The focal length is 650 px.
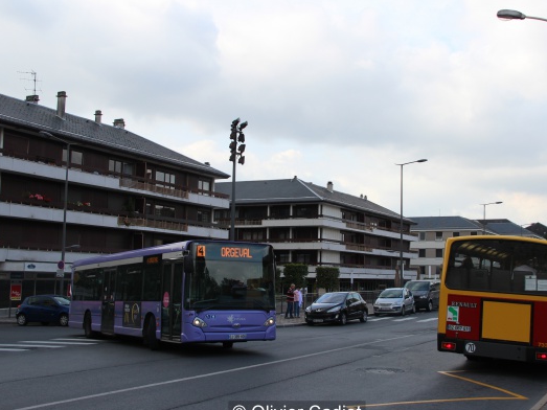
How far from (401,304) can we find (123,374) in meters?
28.4

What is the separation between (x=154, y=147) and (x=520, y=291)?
47.4m

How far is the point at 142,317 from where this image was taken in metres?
18.7

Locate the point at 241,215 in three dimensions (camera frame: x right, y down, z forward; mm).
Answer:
(-3945, 1343, 79136)

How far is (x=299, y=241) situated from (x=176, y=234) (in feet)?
74.5

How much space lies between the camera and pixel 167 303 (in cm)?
1701

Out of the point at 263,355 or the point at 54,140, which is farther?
the point at 54,140

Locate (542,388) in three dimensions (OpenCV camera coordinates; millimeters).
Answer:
(4901, 3349, 11631)

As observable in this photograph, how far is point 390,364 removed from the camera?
1459cm

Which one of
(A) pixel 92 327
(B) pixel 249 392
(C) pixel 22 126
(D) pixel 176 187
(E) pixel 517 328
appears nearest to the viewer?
(B) pixel 249 392

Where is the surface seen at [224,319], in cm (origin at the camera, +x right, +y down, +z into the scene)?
(-123, 287, 1625)

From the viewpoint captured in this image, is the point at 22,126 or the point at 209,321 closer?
the point at 209,321

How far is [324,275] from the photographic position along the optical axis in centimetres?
6437

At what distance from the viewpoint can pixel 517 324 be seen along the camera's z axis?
1253 centimetres

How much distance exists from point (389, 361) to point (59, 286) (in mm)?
35902

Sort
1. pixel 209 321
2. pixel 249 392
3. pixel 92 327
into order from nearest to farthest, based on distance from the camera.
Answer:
pixel 249 392 < pixel 209 321 < pixel 92 327

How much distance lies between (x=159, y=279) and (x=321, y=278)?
4742 cm

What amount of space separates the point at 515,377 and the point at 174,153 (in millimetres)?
48870

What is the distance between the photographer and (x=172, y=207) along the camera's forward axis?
56169 millimetres

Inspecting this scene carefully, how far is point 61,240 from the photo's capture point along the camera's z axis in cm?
4589

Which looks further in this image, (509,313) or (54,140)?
(54,140)

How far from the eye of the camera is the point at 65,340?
2206 cm

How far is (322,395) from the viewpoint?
1023 cm
